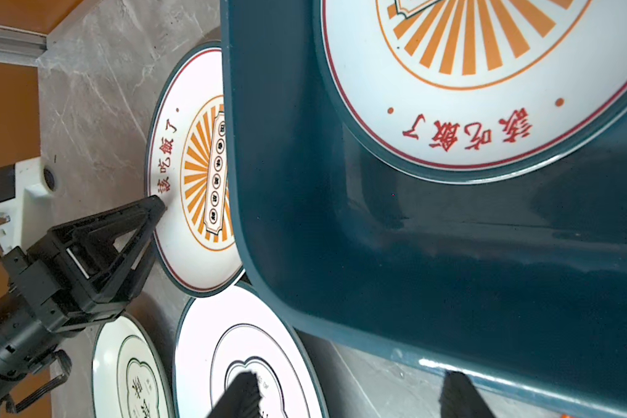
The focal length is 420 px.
how much further does the gripper need to advance to be level with the bin @ (603, 277)
In the gripper's forward direction, the gap from the tips to the bin @ (603, 277) measures 5.9 cm.
can u tell if the bin @ (603, 277) is left or right of gripper
In this image, the bin @ (603, 277) sits on the gripper's right.
